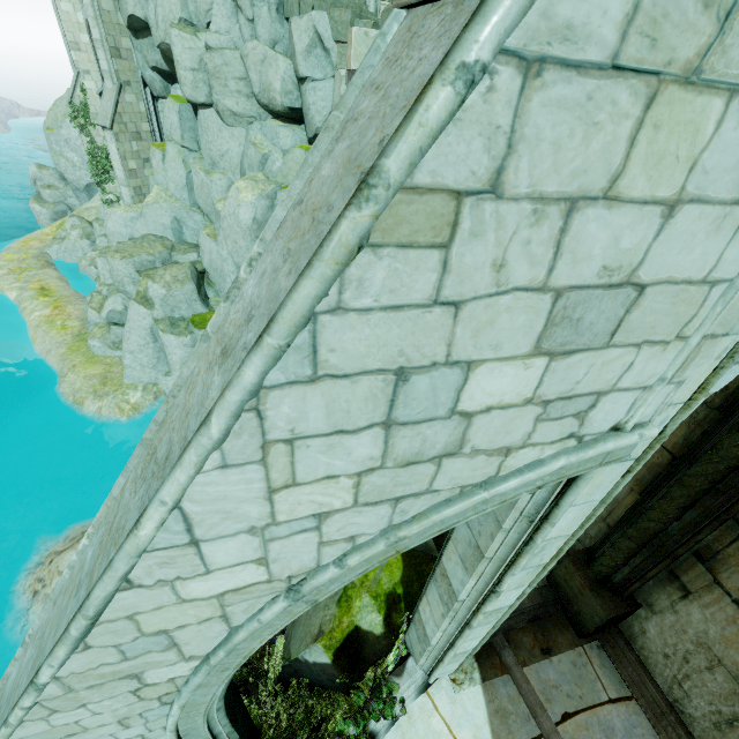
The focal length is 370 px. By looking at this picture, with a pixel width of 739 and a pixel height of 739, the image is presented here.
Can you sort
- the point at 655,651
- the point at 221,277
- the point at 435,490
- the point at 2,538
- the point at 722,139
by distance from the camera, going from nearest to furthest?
the point at 722,139 < the point at 435,490 < the point at 655,651 < the point at 2,538 < the point at 221,277

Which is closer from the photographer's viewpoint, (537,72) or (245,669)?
(537,72)

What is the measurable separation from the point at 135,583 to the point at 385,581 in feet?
18.8

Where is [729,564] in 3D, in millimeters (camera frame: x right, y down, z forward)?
(4563, 2468, 4688)

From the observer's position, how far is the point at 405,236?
3.44 feet

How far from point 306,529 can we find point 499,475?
1.10 meters

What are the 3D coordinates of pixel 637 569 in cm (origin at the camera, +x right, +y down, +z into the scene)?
(406, 303, 559)

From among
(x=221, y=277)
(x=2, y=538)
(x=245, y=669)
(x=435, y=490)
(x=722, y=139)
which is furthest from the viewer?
(x=221, y=277)

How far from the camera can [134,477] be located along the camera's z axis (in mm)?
2129

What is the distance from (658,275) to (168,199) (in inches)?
881

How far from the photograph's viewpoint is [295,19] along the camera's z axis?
1291 cm

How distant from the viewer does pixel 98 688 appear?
240 cm

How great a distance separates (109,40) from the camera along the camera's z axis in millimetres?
16609

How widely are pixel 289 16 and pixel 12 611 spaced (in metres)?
21.2

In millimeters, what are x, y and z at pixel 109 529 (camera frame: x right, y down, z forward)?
(-1528, 938, 2168)

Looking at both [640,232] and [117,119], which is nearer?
[640,232]

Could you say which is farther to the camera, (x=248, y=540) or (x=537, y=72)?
(x=248, y=540)

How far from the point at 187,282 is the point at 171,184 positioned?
712cm

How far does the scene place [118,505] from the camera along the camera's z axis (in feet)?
7.26

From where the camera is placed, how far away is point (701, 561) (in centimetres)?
500

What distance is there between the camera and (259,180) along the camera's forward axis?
1587 centimetres

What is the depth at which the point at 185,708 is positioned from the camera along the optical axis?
311 cm

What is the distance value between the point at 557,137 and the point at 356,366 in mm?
878
